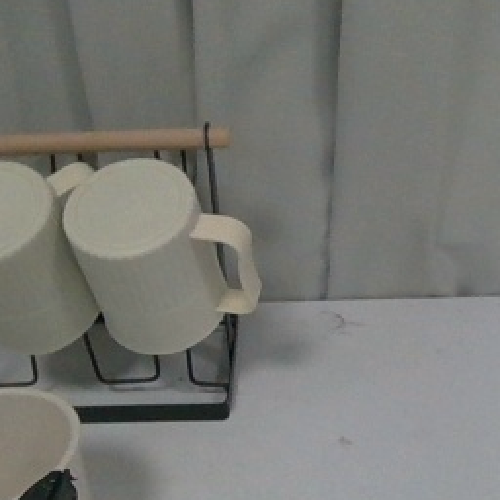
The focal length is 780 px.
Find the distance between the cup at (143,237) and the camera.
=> 41.6 cm
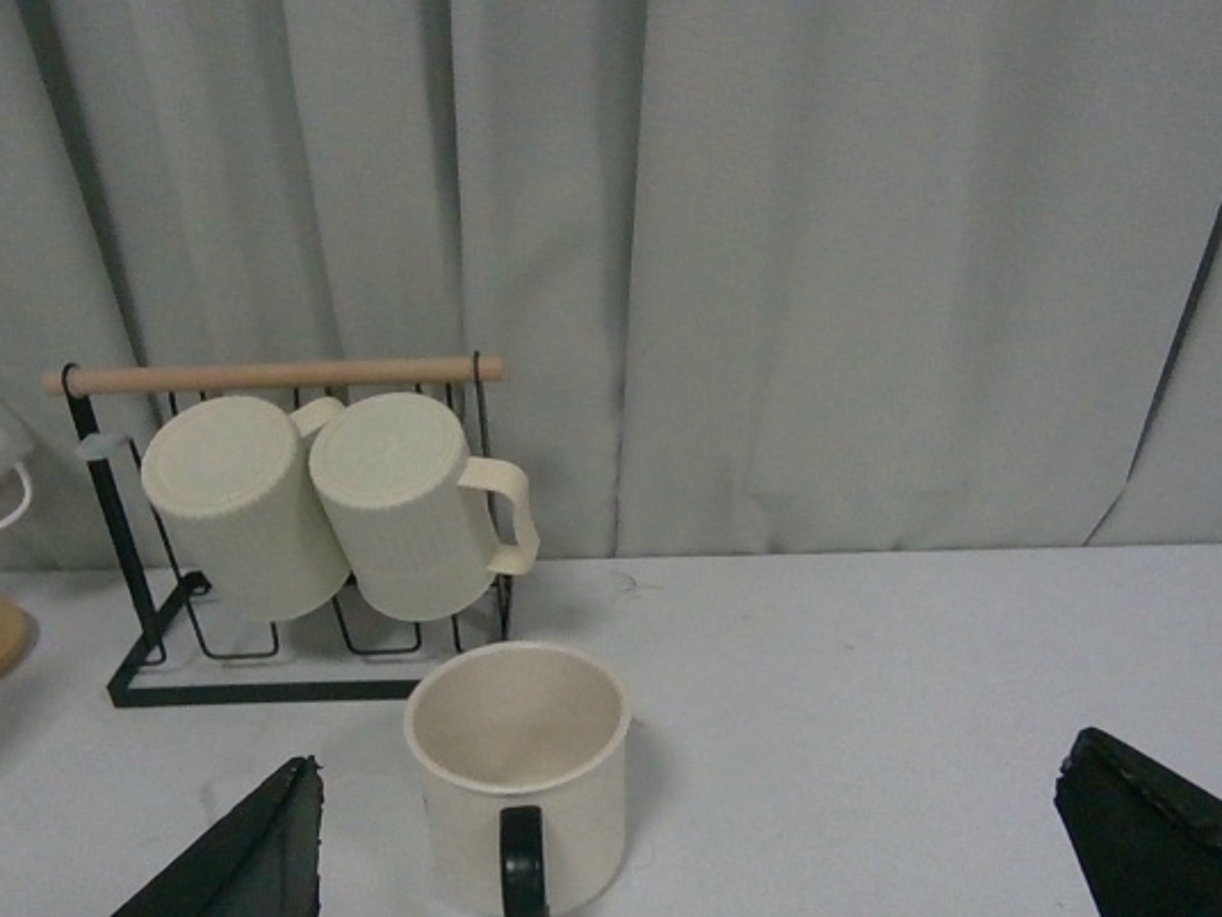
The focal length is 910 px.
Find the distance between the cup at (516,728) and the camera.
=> 44.0 cm
